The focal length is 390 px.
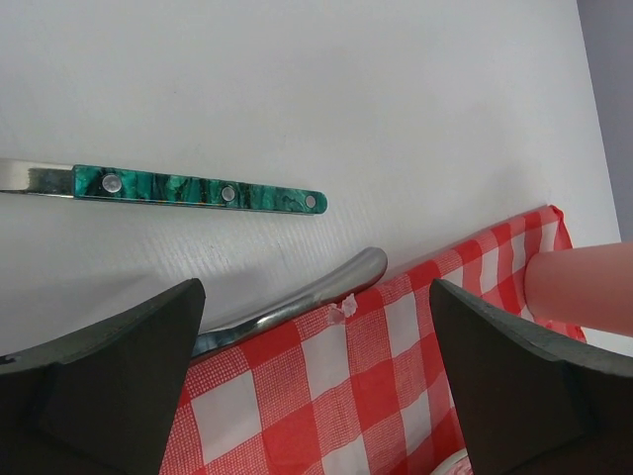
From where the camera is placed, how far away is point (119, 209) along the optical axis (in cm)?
15.3

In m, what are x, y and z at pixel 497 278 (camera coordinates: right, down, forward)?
(0.156, 0.026, 0.313)

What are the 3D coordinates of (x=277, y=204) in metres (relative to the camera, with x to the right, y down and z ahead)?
(-0.014, -0.020, 0.188)

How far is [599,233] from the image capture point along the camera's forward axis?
478mm

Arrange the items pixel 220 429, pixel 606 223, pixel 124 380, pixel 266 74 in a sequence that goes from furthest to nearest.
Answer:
1. pixel 606 223
2. pixel 266 74
3. pixel 220 429
4. pixel 124 380

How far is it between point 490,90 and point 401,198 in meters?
0.162

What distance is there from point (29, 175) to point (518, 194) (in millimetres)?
362

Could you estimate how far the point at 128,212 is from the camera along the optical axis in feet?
0.506

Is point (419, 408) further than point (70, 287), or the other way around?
point (419, 408)

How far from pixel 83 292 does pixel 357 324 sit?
13.0 cm

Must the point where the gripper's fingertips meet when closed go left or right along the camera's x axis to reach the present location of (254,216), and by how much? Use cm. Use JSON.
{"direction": "left", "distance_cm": 2.4}

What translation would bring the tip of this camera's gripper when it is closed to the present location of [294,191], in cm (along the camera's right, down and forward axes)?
(-0.5, -4.5, 4.5)

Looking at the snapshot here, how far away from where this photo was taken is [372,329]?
0.216 meters

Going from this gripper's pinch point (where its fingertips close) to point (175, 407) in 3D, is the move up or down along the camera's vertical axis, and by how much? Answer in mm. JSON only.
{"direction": "down", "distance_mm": 34}

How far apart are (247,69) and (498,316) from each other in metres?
0.159

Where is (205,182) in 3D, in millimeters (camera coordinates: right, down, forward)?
(-43, -27, 166)

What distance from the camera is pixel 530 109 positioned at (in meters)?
0.375

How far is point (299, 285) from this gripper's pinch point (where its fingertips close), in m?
0.051

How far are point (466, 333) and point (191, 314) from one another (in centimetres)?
9.2

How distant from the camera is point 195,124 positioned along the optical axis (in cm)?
17.3

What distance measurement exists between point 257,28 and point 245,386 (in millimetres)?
173

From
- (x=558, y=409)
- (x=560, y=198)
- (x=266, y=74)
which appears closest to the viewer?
(x=558, y=409)

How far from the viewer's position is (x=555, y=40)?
0.423 m

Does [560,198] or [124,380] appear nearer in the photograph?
[124,380]

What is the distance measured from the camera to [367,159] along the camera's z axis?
0.235m

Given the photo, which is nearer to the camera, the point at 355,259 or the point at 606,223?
the point at 355,259

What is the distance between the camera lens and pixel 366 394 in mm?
213
